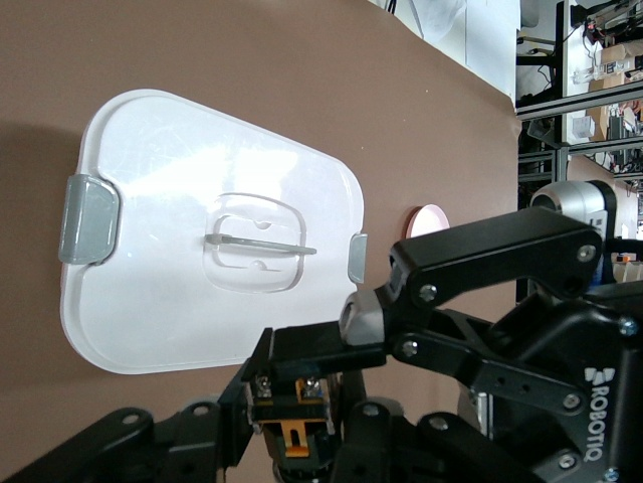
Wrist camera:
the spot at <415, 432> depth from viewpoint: 4 inches
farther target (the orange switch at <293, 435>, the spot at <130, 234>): the spot at <130, 234>
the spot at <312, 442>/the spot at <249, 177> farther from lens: the spot at <249, 177>
